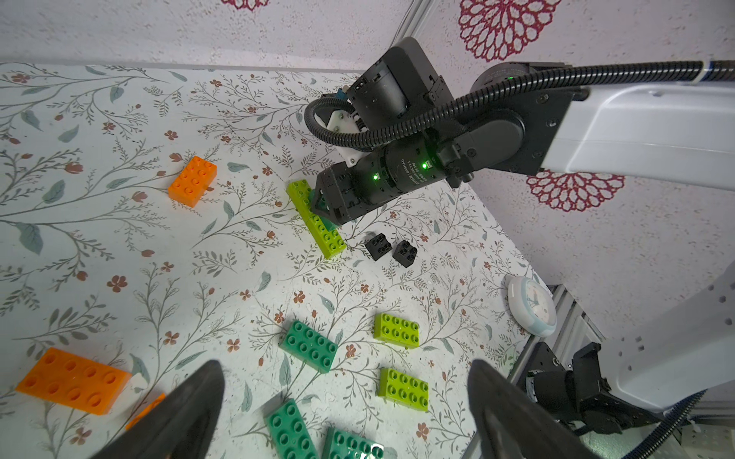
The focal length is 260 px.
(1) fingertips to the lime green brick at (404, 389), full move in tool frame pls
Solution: 7.0 centimetres right, 23.6 centimetres down, 14.4 centimetres forward
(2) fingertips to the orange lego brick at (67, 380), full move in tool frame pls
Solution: 23.6 centimetres left, 11.6 centimetres down, 7.5 centimetres forward
